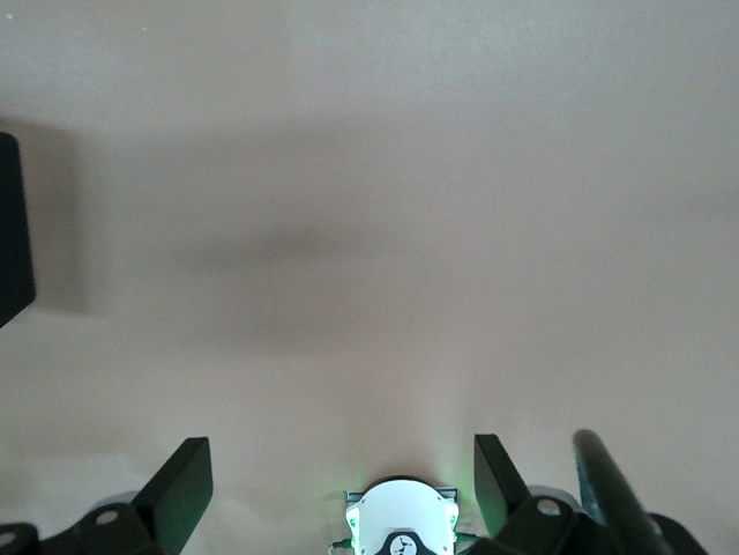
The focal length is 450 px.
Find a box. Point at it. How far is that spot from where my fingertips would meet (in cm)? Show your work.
Where the fingertips would meet: at (342, 442), depth ≈ 16.4 cm
Box: at (13, 231), depth ≈ 52.8 cm
Ahead = object depth - fingertip depth = 52.8 - 16.4 = 36.4 cm
Right of the fingertips ≈ -41.8 cm
Down from the fingertips ≈ -11.6 cm
Straight-line distance = √(ahead² + right² + down²) = √(36.4² + (-41.8)² + (-11.6)²) = 56.6 cm
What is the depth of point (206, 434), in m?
0.699
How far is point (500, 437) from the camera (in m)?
0.691
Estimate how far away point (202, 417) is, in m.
0.686
